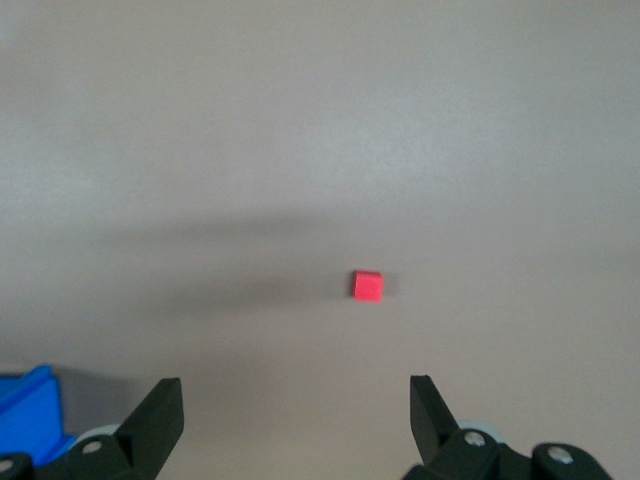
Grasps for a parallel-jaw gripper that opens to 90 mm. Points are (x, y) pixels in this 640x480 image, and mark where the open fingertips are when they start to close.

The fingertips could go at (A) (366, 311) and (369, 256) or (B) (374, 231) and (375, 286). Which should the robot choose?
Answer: A

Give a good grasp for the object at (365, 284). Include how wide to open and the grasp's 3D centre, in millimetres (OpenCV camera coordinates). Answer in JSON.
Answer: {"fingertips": [[347, 283], [386, 285]], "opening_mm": 55, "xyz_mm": [63, 60, 548]}

